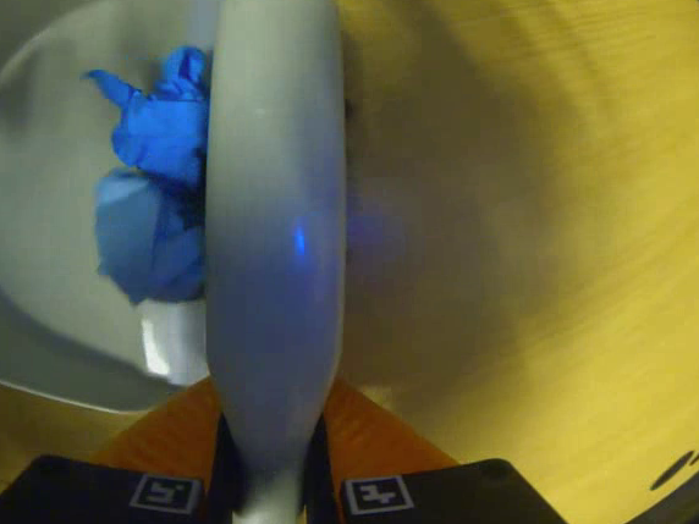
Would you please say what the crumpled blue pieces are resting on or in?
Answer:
A pale, rounded dish-like object
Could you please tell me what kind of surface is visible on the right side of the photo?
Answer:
A yellowish wooden surface
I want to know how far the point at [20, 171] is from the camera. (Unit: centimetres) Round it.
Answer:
13cm
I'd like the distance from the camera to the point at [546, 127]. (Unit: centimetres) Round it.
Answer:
14cm
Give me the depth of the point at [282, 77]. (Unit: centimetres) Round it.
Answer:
9cm
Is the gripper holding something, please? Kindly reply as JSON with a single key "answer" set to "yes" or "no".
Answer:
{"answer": "yes"}
